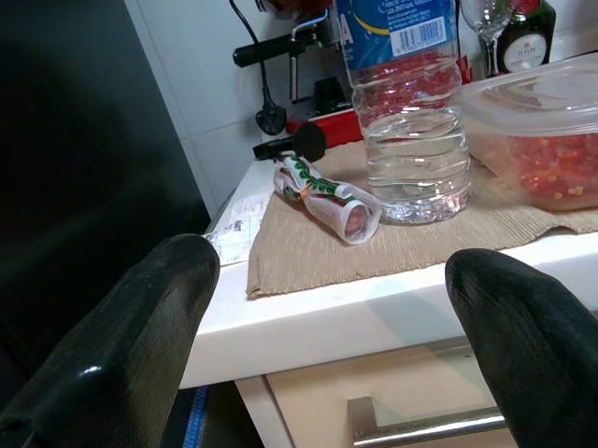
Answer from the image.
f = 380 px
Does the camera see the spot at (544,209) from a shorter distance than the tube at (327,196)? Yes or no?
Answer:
Yes
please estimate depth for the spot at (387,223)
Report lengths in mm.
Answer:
About 246 mm
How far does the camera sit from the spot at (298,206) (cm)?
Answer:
About 32 cm
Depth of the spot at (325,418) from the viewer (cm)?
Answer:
About 24 cm
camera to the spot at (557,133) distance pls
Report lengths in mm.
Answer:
About 175 mm
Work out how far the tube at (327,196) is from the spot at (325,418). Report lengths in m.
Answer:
About 0.14 m
